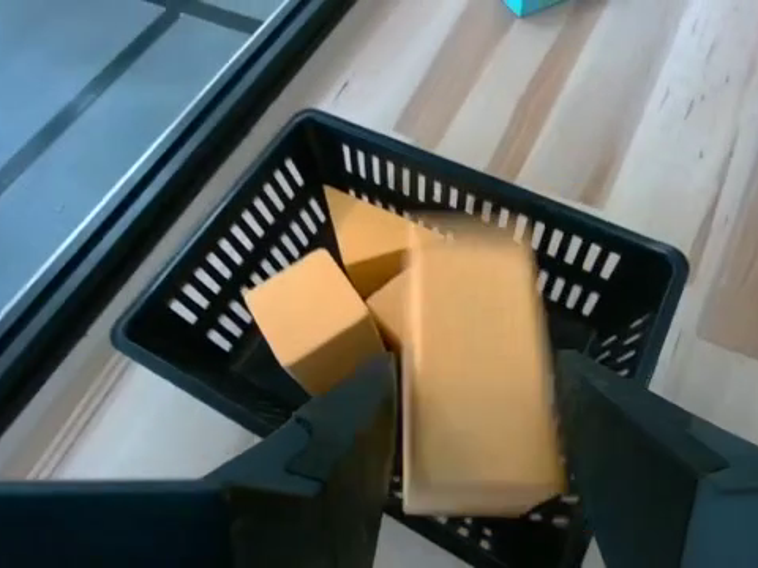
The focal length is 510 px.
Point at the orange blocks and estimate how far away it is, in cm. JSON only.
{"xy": [310, 310], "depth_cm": 15.3}
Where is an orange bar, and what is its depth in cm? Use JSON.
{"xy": [469, 379], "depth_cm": 10.8}
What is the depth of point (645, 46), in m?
0.286
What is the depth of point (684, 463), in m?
0.061
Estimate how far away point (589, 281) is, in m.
0.190
